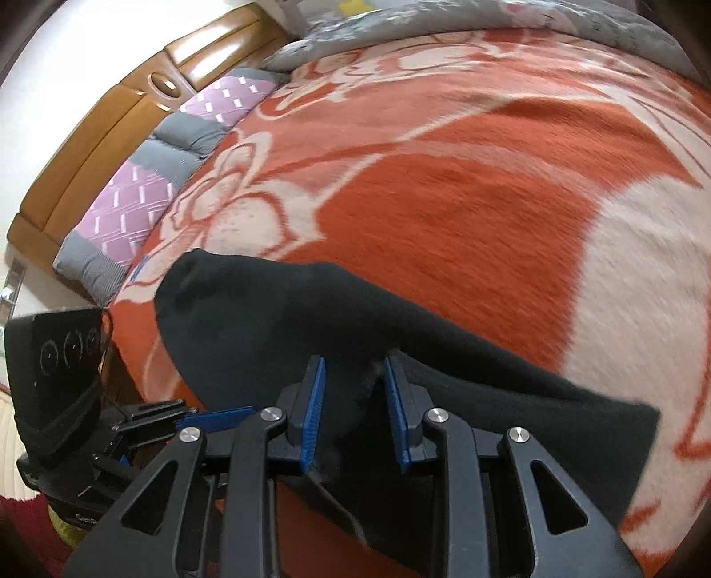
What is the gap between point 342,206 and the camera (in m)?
0.289

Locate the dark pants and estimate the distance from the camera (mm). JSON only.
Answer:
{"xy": [400, 337], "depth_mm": 155}

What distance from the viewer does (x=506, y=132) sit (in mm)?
232

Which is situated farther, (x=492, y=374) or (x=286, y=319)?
(x=286, y=319)

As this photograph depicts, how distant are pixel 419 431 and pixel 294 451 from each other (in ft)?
0.115

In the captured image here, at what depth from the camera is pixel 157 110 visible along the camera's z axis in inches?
27.86

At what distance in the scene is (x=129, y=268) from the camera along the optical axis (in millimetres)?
630

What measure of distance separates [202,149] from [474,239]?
959mm

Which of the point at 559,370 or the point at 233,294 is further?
the point at 233,294

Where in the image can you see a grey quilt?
(489,17)

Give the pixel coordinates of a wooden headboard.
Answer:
(102, 111)

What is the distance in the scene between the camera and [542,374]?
4.47 inches

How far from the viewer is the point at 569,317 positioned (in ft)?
0.449

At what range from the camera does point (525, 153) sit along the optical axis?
8.19 inches

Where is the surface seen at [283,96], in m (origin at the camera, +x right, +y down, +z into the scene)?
(-0.240, -0.677, 0.741)

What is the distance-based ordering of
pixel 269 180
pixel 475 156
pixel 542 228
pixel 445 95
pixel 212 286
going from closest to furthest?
pixel 542 228, pixel 475 156, pixel 212 286, pixel 445 95, pixel 269 180

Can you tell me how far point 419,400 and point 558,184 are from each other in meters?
0.227

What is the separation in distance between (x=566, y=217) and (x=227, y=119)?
1.079 meters

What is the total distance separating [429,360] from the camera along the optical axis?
14.3cm

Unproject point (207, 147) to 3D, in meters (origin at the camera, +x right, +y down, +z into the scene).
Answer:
(-0.512, -0.513, 0.764)
